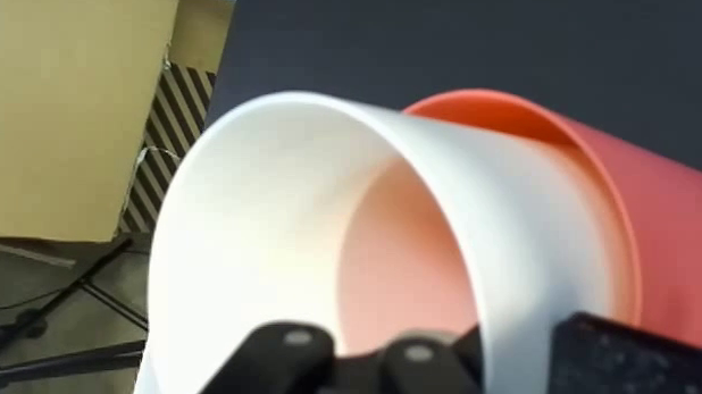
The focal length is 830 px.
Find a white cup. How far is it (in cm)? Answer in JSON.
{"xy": [364, 219], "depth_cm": 22.0}
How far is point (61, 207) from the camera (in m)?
1.27
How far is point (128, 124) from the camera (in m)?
1.30
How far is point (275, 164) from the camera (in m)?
0.20
